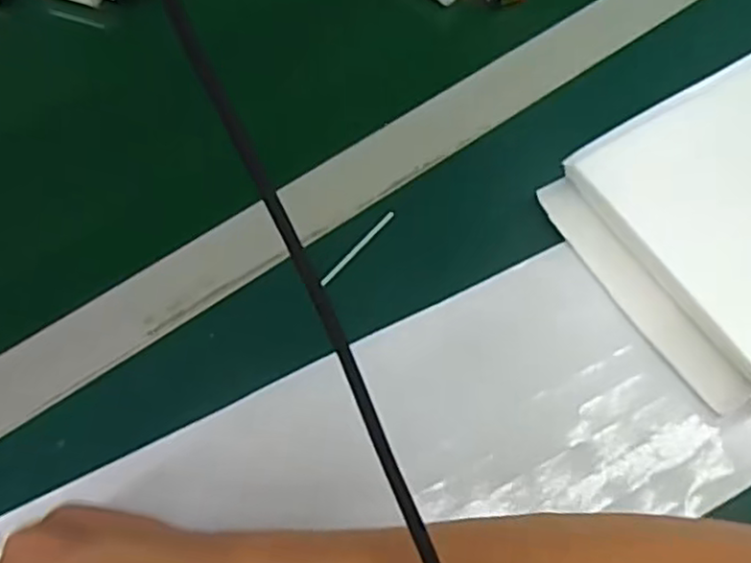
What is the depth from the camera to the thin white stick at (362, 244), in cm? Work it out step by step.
Opposite edges: (394, 212), (322, 285)
True span across the line of sight ~ 5.9 cm
Apparent span = sqrt((394 - 322)**2 + (285 - 212)**2) = 103 px
Focal length ~ 680 px
Depth = focal length * true span / apparent span = 680 * 5.9 / 103 = 39.0 cm
